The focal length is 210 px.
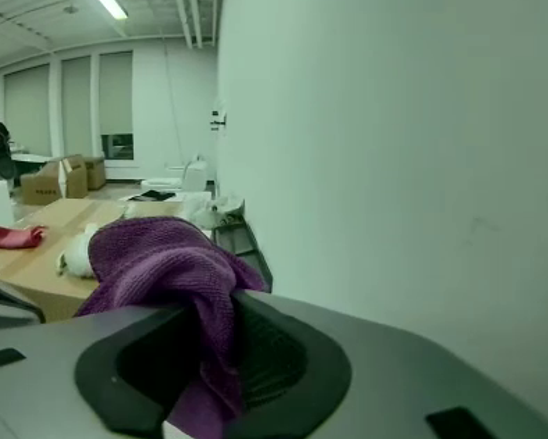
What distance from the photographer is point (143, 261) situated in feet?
0.294

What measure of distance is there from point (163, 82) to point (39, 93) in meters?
2.566

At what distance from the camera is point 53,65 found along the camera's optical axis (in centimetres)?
180.0

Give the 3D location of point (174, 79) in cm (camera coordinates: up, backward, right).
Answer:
(231.4, -273.7, -156.3)

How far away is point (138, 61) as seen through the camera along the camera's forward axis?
2.433m

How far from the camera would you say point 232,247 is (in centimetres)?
51.9

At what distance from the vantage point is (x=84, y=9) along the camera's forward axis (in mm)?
1146

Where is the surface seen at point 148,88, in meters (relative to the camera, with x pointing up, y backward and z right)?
(2.186, -2.656, -2.027)

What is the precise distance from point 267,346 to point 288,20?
392 millimetres

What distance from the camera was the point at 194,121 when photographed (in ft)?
10.058

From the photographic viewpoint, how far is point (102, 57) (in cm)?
220.2

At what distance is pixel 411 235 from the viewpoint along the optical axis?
124 mm

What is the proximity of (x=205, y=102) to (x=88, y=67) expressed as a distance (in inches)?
92.86

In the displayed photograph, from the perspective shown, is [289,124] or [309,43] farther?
[289,124]

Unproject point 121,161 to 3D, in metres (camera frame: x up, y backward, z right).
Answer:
(0.949, -2.931, -2.610)

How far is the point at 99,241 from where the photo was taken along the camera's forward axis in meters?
0.090

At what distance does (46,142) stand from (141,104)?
207.1 centimetres

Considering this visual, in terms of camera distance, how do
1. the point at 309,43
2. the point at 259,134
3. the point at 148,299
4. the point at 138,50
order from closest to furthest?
1. the point at 148,299
2. the point at 309,43
3. the point at 259,134
4. the point at 138,50

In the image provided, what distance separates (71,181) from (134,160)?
1248 mm

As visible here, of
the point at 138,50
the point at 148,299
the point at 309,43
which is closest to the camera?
the point at 148,299

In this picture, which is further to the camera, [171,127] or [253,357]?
[171,127]

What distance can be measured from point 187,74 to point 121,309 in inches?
151.64
